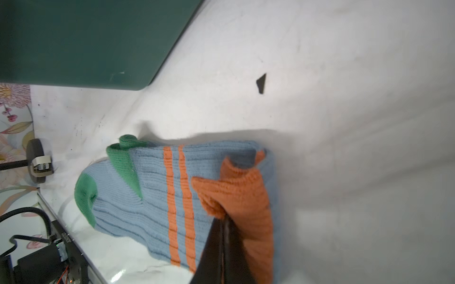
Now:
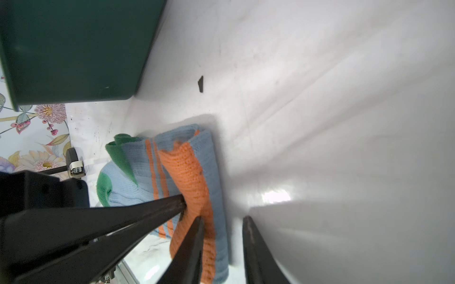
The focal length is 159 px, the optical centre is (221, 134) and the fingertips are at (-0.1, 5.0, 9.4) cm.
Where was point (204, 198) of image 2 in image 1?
[267, 235]
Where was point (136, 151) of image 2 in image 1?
[147, 159]
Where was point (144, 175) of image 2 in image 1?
[156, 188]
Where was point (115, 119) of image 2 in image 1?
[111, 113]
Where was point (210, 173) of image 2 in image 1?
[276, 206]
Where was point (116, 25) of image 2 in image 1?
out of view
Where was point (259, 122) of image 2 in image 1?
[352, 140]
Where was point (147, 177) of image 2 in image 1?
[159, 191]
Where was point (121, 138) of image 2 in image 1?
[129, 141]
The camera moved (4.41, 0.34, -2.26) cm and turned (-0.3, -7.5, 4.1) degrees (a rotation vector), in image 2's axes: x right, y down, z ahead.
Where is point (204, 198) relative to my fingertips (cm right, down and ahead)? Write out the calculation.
Match in image 1: (267, 235)
Lens distortion: small
Without the rotation = (267, 235) rotated by (0.3, 7.5, -4.1) degrees = (298, 235)
Disparity in x = 298 - 204 = 94 px
Pixels from centre = 298 - 221 = 77 px
Depth = (focal length * move right - pixels from centre * move ahead) / disparity = (159 * 4.41 - 77 * (-2.26)) / 94 = (701.19 - (-174.02)) / 94 = 875.21 / 94 = 9.3 cm
Right of the camera ~ -1.0 cm
Down from the camera ~ 3.5 cm
Offset = (right, down, depth) - fingertips = (-1.0, 3.5, 9.3) - (-0.1, 5.0, 9.4) = (-0.9, -1.5, -0.1) cm
Between the fingers? maybe
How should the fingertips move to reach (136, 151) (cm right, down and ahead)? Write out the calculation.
Match in image 1: (147, 159)
Lens distortion: small
Without the rotation = (147, 159) rotated by (0.3, 7.5, -4.1) degrees = (173, 161)
Disparity in x = 173 - 136 = 37 px
Pixels from centre = 173 - 221 = -48 px
Depth = (focal length * move right - pixels from centre * move ahead) / disparity = (159 * 4.41 - (-48) * (-2.26)) / 37 = (701.19 - 108.48) / 37 = 592.71 / 37 = 16.0 cm
Right of the camera = (x - centre x) * depth / focal length = (136 - 221) * 16.0 / 159 = -8.6 cm
Down from the camera = (y - centre y) * depth / focal length = (151 - 134) * 16.0 / 159 = 1.7 cm
Offset = (right, down, depth) - fingertips = (-8.6, 1.7, 16.0) - (-0.1, 5.0, 9.4) = (-8.5, -3.3, 6.6) cm
Between the fingers? no
